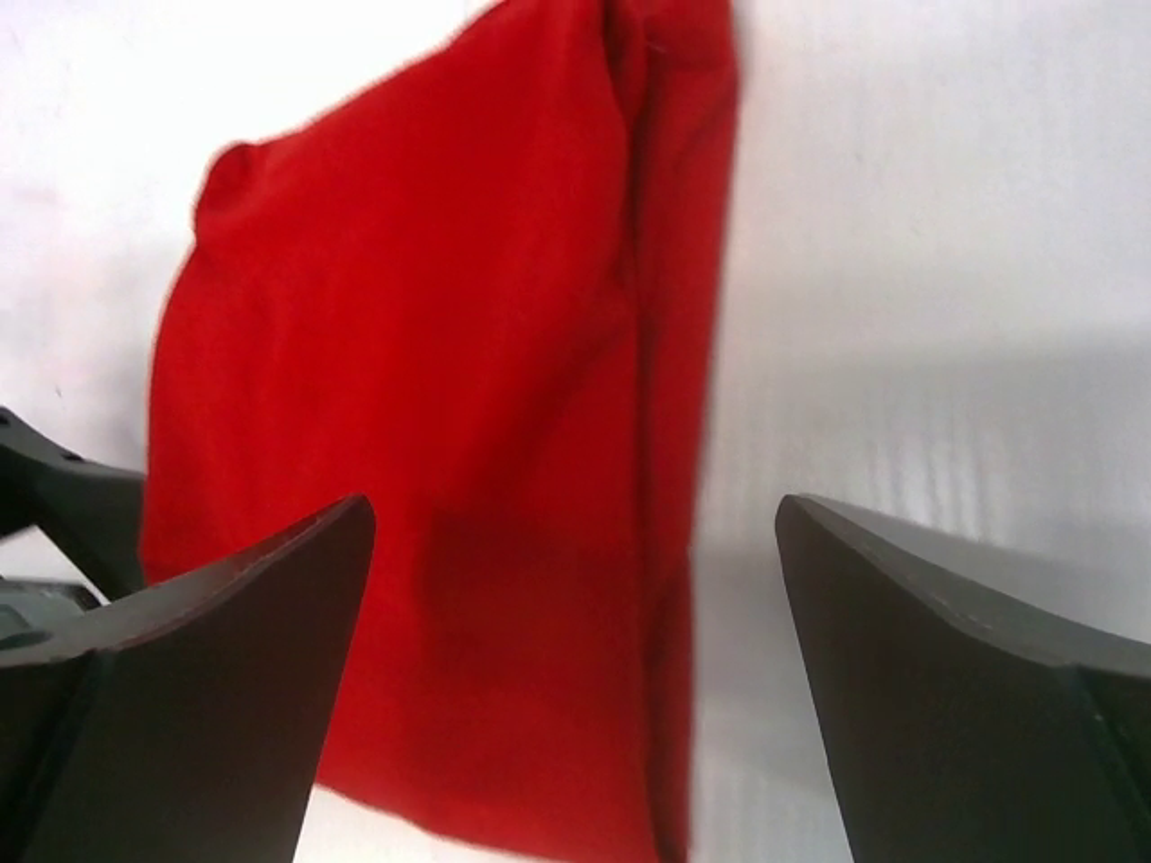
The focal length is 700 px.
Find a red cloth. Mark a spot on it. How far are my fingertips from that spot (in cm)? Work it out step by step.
Where the fingertips would meet: at (571, 524), depth ≈ 14.9 cm
Red cloth: at (441, 304), depth ≈ 17.2 cm
Forward = object depth - fingertip depth = 17.2 - 14.9 = 2.3 cm
Right of the fingertips ≈ -3.2 cm
Down from the fingertips ≈ -5.1 cm
Straight-line distance = √(forward² + right² + down²) = √(2.3² + (-3.2)² + (-5.1)²) = 6.4 cm
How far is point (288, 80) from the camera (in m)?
0.283
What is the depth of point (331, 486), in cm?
18.7
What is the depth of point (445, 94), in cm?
17.5
